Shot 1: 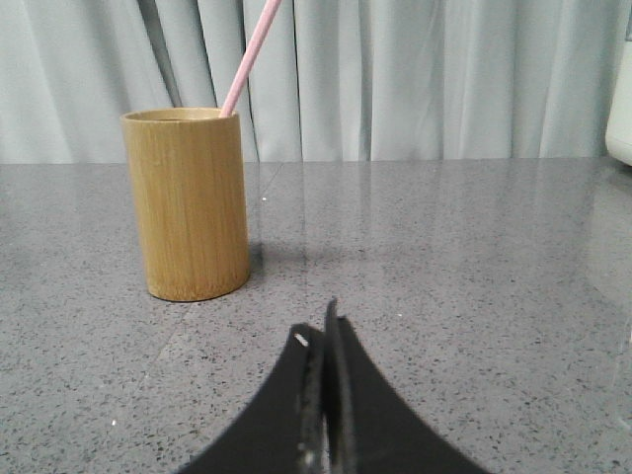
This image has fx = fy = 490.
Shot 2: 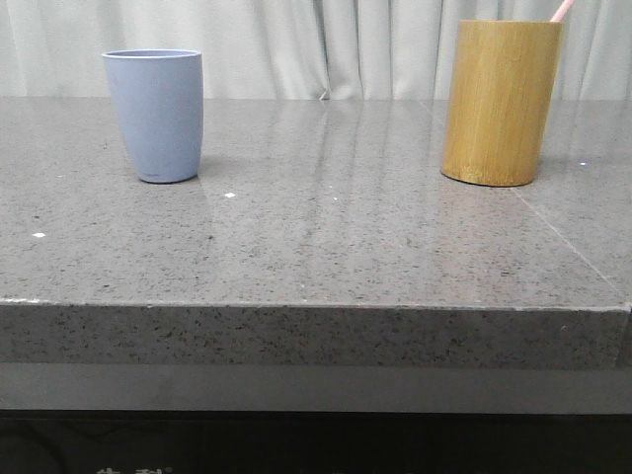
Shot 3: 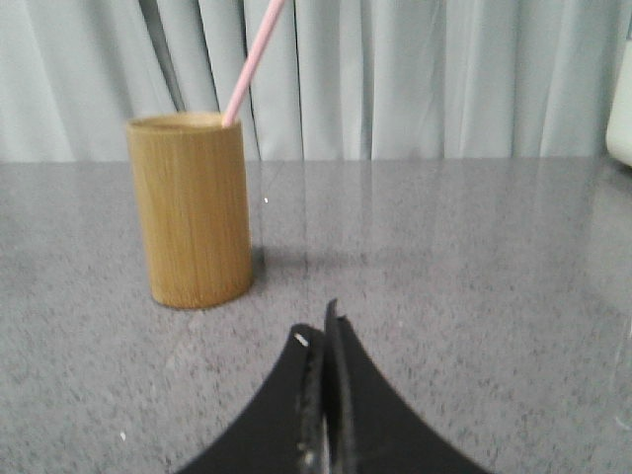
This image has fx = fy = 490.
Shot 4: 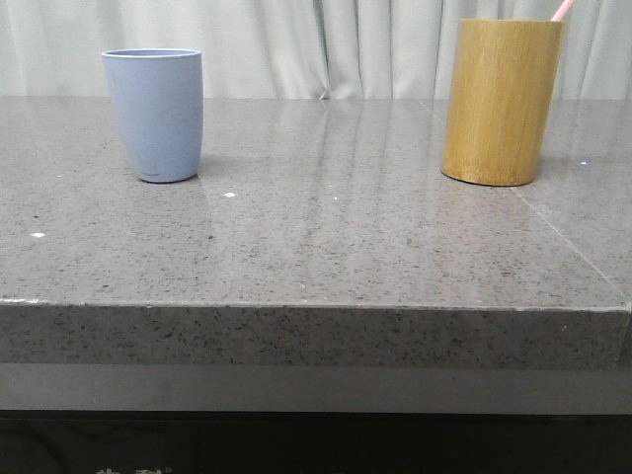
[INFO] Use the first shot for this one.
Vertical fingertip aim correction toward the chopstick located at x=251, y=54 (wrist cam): Up.
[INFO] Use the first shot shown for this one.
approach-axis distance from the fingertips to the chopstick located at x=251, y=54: 10 inches.
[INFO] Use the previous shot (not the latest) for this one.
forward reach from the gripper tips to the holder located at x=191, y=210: 9 inches.
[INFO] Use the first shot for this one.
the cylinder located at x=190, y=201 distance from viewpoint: 13 inches.
